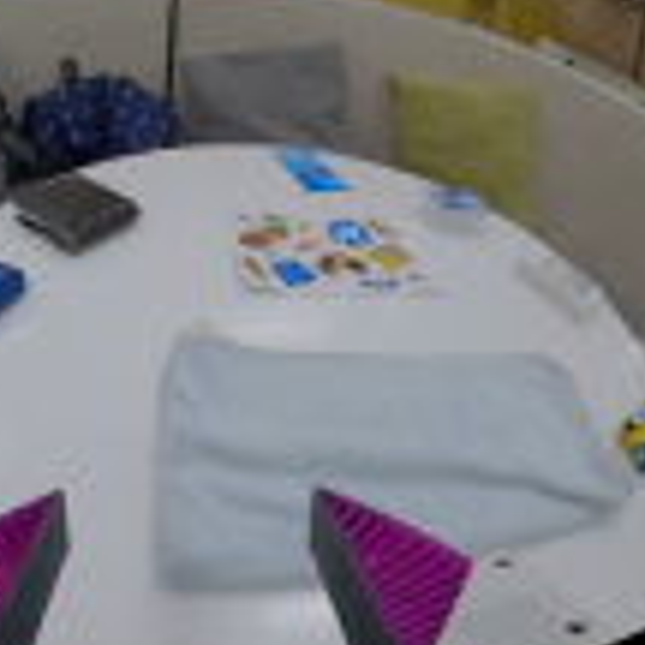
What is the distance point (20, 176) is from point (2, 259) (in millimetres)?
679

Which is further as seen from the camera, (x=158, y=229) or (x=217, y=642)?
(x=158, y=229)

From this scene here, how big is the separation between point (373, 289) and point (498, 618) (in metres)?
0.46

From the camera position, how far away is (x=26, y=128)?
3.103ft

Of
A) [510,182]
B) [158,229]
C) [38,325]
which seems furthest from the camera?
[510,182]

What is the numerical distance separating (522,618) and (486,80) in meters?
1.45

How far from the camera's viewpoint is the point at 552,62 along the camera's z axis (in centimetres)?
121.0

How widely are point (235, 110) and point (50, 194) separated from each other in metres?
0.74

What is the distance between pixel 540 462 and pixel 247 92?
1.06m

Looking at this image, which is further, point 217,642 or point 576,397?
point 576,397

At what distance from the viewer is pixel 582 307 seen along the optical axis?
22.79 inches

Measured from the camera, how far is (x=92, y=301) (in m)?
0.43

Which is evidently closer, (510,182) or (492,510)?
(492,510)

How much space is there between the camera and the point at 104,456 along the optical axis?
1.037ft

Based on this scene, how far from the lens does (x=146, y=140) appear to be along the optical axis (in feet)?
3.62

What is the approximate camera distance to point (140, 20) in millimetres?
1100

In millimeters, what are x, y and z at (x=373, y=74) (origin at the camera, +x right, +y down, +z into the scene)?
(167, -655, 1297)

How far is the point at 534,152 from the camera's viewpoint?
4.311 ft

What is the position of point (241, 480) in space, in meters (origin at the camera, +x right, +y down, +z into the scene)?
(-0.048, 0.101, 0.321)

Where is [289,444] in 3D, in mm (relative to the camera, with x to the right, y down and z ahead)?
(-20, 83, 351)

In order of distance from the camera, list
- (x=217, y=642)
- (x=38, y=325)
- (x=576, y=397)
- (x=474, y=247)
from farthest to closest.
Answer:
(x=474, y=247), (x=576, y=397), (x=38, y=325), (x=217, y=642)

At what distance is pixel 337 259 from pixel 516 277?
0.24m

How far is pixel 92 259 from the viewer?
0.47 m
